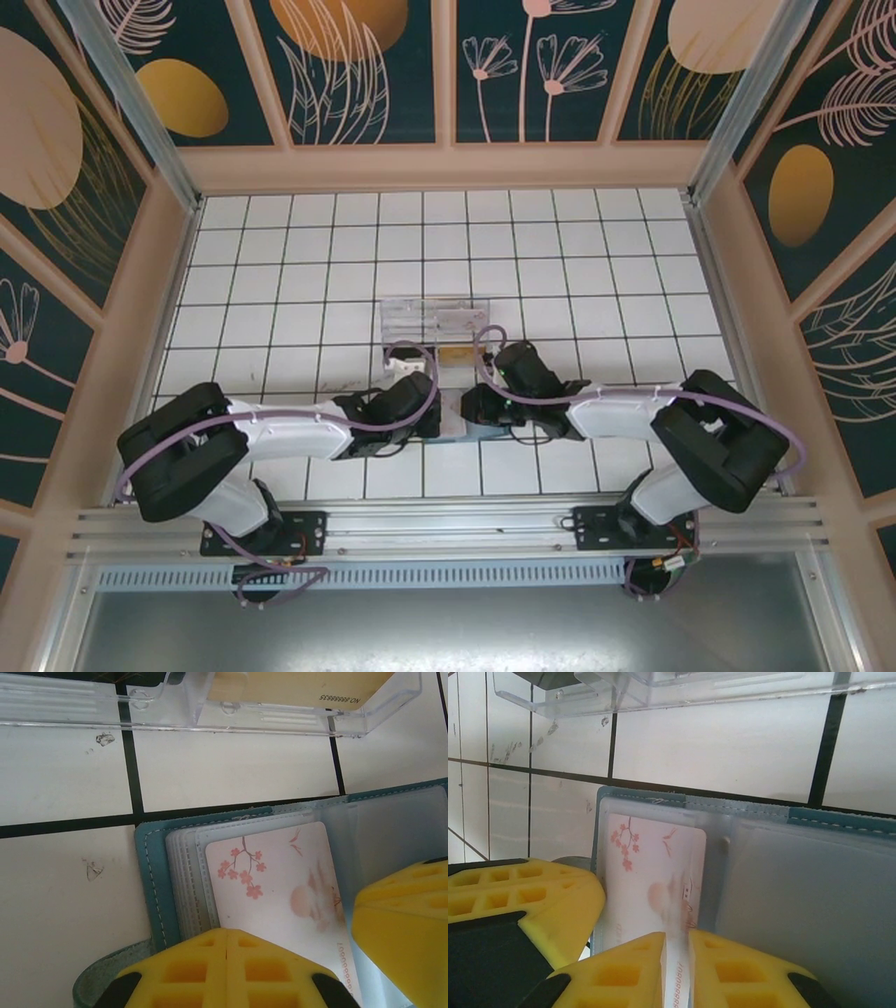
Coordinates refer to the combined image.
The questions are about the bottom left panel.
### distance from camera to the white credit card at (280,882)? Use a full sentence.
The photo places the white credit card at (280,882) at a depth of 107 mm.

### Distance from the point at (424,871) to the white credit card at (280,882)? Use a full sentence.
The straight-line distance between the white credit card at (280,882) and the point at (424,871) is 59 mm.

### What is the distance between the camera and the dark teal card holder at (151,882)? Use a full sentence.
The z-distance from the camera to the dark teal card holder at (151,882) is 96 mm.

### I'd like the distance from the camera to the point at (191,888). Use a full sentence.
Seen from the camera, the point at (191,888) lies at a depth of 95 mm.

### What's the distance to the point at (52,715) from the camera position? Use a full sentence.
Relative to the camera, the point at (52,715) sits at a depth of 94 mm.

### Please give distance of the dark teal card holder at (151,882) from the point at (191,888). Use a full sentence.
In the real scene, the dark teal card holder at (151,882) and the point at (191,888) are separated by 14 mm, point to point.

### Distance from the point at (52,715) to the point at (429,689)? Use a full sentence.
Between the point at (429,689) and the point at (52,715), the distance is 211 mm.

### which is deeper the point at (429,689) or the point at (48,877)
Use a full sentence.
Between the point at (429,689) and the point at (48,877), the object deeper in the scene is the point at (429,689).

